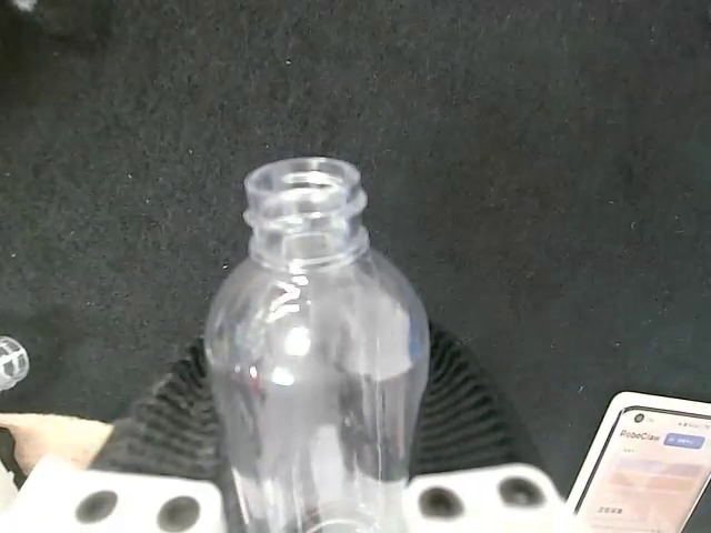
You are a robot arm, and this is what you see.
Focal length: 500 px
How far is it from the printed card at (x=656, y=466) over to the spot at pixel (x=262, y=338) in centimetres? Tell me briefly.
Answer:
Approximately 25.0 centimeters.
The spot at pixel (x=262, y=338): more than 4.8 centimeters from the lens or not? Yes or no?
Answer:
yes
The spot at pixel (x=551, y=310) is how far from the camera in centimetres? Tell me briefly.
Answer:
Roughly 22.8 centimeters.
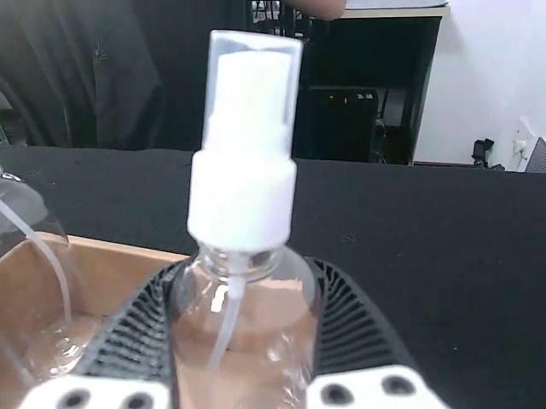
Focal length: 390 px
How far is it from the spot at pixel (x=503, y=260) over to the spot at pixel (x=490, y=387) in centimetres? Tell me briefly.
Answer:
Approximately 8.3 centimeters.
The spot at pixel (x=433, y=354): more than 33 centimeters from the lens or not? Yes or no?
Answer:
no
The spot at pixel (x=508, y=65) is how far from the camera in centimetres? Tell me briefly.
Answer:
Roughly 117.6 centimeters.
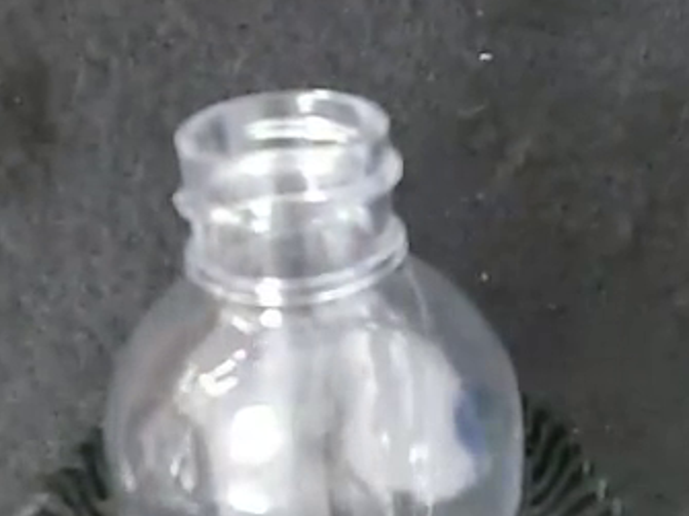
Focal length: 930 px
How far is it from the spot at pixel (x=11, y=62) over to the spot at pixel (x=496, y=31) in centimetres? Tell me briefly.
Answer:
Approximately 6.7 centimeters.
The spot at pixel (x=216, y=29): more than 8 centimeters from the lens or not? Yes or no?
Answer:
yes
The spot at pixel (x=496, y=31) is how far from the camera in centimetres? Tell me briefly.
Answer:
Roughly 12.9 centimeters.
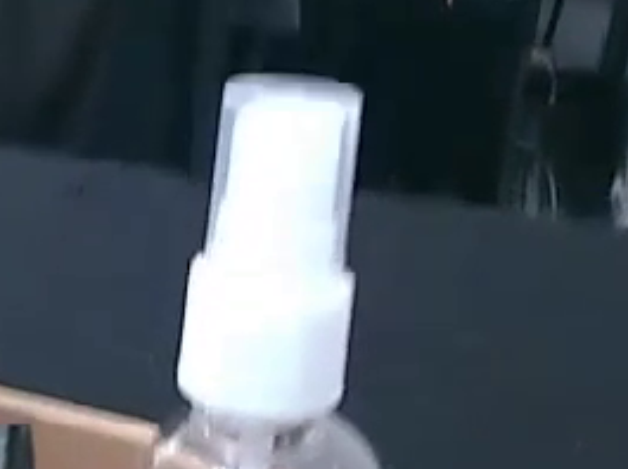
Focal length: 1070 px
How far is it from the spot at pixel (x=110, y=316) over to the spot at pixel (x=460, y=323) in centimetres? Tell me briefly.
Answer:
Approximately 10.5 centimeters.
The spot at pixel (x=133, y=200): more than 70 centimeters from the lens or not? Yes or no?
Answer:
no
The spot at pixel (x=579, y=181) is how far from the camera in centimetres? Tell me briefly.
Answer:
Roughly 154.8 centimeters.
